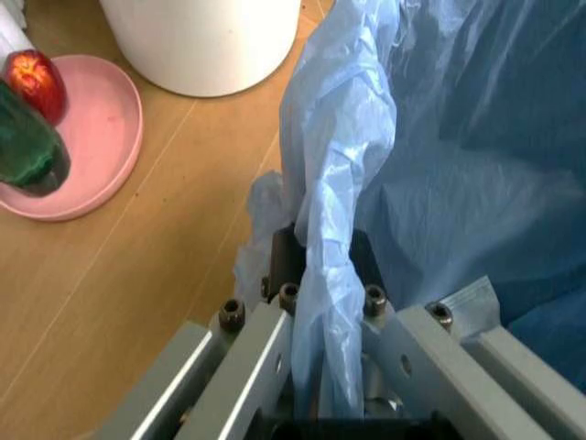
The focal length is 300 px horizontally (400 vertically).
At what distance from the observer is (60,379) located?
352mm

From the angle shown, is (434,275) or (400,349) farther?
(434,275)

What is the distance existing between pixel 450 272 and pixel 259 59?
386mm

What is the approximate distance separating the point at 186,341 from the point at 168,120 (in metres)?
0.460

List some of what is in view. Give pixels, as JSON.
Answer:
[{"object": "blue bag liner", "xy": [333, 230]}]

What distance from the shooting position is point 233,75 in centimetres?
47.6

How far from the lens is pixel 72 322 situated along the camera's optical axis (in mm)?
372

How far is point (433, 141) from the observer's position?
220 mm

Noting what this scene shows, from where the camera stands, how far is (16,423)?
0.335 meters

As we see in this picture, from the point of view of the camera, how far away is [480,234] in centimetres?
21.8

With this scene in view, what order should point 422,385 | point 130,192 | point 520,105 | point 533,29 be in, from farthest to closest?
point 130,192 > point 520,105 > point 533,29 > point 422,385

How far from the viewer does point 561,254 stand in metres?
0.197

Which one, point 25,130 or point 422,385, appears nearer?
point 422,385

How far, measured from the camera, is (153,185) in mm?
442

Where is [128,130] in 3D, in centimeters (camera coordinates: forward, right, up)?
(45.3, -25.2, 10.6)

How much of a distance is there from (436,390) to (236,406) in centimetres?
4.7

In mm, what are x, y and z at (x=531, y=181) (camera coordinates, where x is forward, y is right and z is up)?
(200, 165, 21)

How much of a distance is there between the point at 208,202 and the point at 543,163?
387 millimetres
